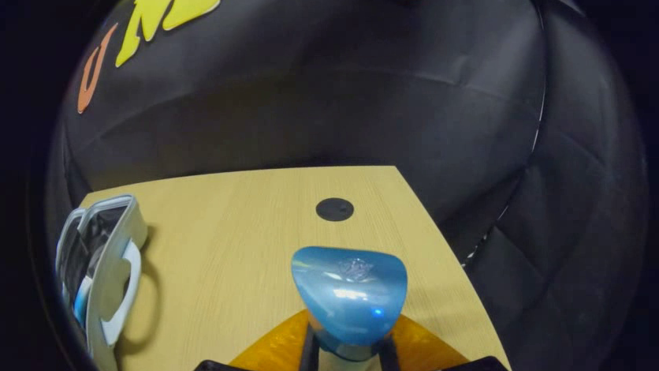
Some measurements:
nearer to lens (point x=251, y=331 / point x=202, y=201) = point x=251, y=331
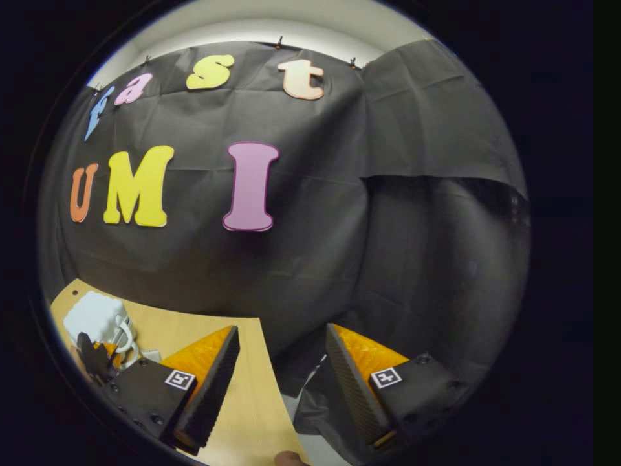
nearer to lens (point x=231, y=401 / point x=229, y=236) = point x=231, y=401
